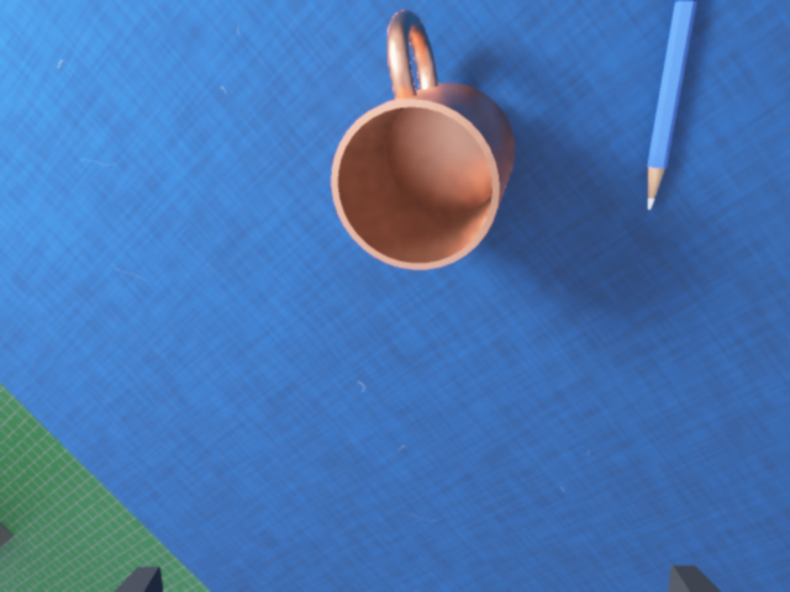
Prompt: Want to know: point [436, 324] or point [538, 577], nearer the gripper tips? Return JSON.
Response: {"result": "point [436, 324]"}

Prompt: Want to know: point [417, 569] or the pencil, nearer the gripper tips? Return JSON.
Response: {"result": "pencil"}

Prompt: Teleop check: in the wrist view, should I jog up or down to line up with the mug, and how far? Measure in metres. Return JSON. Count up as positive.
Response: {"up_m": 0.074}

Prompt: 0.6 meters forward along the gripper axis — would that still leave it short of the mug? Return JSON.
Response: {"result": false}

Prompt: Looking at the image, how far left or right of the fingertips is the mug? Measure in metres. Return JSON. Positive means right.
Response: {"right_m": 0.007}

